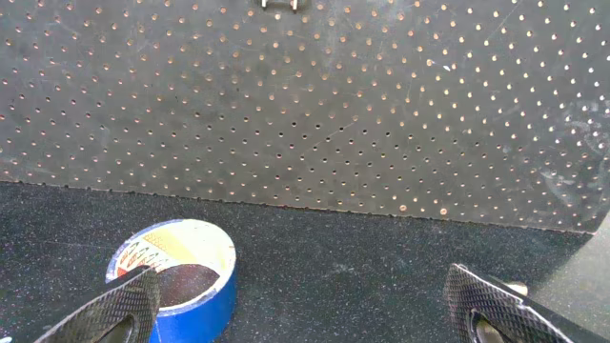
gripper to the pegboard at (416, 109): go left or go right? right
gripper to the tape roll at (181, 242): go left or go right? left
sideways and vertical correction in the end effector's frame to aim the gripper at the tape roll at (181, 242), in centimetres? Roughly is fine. left 11 cm and down 11 cm
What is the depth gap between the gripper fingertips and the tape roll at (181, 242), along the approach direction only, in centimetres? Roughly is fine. ~14 cm
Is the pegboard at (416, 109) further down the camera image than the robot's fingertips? no
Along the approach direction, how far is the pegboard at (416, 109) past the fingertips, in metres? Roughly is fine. ~0.25 m
